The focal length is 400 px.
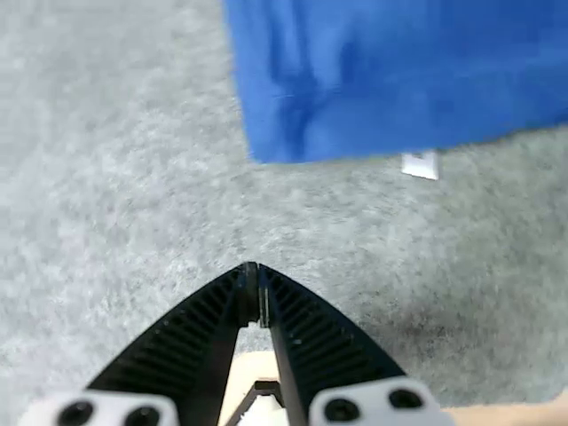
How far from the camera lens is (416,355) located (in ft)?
0.753

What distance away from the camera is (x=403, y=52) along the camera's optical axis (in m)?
0.168

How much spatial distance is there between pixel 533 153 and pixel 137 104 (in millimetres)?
184

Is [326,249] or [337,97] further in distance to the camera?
[326,249]

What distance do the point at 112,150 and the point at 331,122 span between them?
0.339 ft

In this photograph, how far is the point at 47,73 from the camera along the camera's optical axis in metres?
0.180

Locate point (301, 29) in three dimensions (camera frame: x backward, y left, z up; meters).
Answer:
(-0.166, -0.011, 0.073)

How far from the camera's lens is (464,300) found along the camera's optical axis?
21.6 centimetres

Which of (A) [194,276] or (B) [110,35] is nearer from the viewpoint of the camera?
(B) [110,35]

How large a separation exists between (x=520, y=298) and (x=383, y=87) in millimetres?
137

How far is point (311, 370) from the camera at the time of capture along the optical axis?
3.36 inches

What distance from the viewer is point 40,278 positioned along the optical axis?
8.59 inches

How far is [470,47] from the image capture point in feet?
0.547

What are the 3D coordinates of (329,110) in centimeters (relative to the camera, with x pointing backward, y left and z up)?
(-17.2, -2.4, 4.2)

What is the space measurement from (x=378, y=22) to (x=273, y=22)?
0.043 m

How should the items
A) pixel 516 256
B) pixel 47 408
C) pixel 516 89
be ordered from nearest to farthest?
pixel 47 408, pixel 516 89, pixel 516 256

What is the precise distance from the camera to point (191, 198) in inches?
7.84

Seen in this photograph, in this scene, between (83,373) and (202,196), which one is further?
(83,373)

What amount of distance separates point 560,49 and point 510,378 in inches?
7.01

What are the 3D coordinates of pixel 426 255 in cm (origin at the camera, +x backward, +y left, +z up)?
(-20.7, -7.8, -2.3)

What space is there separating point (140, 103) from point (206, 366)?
0.135 m

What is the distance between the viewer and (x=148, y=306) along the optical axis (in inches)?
8.74

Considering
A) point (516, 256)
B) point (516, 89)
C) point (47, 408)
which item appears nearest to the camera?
point (47, 408)
